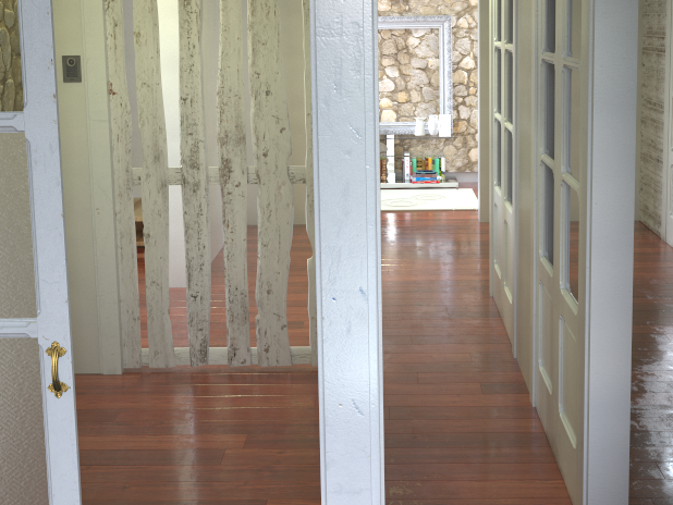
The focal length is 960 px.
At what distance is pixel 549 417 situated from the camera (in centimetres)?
413

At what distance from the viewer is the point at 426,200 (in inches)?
370

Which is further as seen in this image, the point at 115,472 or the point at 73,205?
the point at 73,205

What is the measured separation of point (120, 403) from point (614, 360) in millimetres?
2466

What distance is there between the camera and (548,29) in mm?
4022

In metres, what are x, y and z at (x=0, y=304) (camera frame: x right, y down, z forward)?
(-0.70, 0.10, 2.05)

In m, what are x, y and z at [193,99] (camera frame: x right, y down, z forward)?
(-0.71, -0.76, 4.77)

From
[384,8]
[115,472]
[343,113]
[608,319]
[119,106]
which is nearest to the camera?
[343,113]

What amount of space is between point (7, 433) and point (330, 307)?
2.45 feet

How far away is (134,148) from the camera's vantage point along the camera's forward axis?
843cm

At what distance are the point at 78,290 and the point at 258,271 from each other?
3.01 feet

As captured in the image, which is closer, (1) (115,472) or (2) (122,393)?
(1) (115,472)

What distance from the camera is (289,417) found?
450 centimetres

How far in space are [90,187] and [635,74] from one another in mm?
2876

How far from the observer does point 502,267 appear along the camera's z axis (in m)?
5.66

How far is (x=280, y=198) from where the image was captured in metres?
4.87

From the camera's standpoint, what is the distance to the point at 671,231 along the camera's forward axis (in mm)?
7381

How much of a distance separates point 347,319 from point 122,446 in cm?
254

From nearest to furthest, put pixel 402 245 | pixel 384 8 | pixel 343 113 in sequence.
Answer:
pixel 343 113, pixel 402 245, pixel 384 8

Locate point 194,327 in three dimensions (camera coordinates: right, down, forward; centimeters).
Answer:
(-73, 38, 505)

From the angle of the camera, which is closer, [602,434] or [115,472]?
[602,434]

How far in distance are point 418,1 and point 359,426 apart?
8.49m

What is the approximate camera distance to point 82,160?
190 inches
